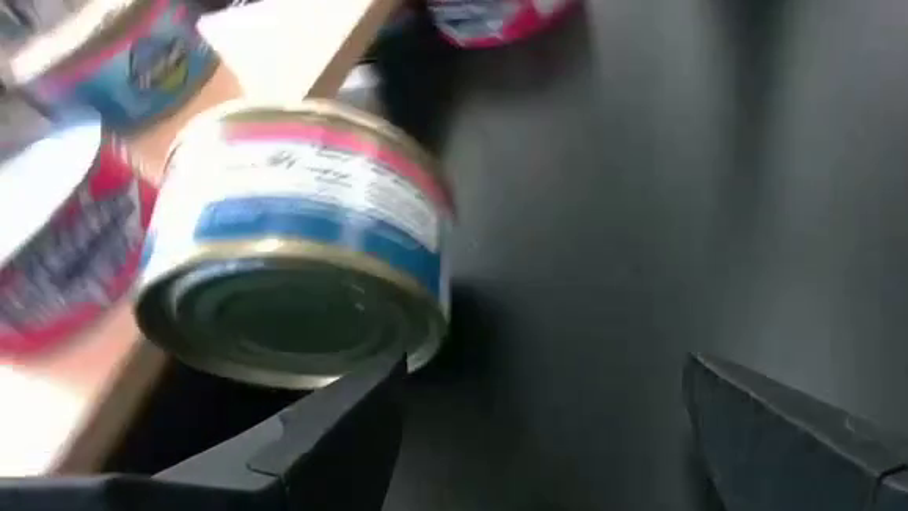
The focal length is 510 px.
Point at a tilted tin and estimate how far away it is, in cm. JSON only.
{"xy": [299, 236], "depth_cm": 11.3}
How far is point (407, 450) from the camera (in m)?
0.15
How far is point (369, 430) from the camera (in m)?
0.08
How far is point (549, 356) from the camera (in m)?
0.15
